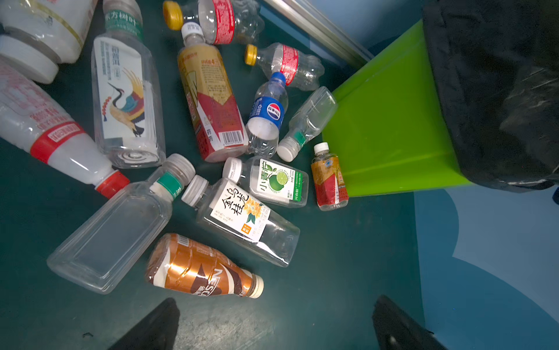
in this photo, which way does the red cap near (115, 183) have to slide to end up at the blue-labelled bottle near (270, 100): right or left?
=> Right
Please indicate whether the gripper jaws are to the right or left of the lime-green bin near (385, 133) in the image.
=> Left
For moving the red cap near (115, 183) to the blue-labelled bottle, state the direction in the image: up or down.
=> Up
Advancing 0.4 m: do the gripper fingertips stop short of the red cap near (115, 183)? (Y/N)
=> N
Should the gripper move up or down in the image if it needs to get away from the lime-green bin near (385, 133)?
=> Down
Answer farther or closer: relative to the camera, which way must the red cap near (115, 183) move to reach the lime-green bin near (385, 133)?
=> Farther
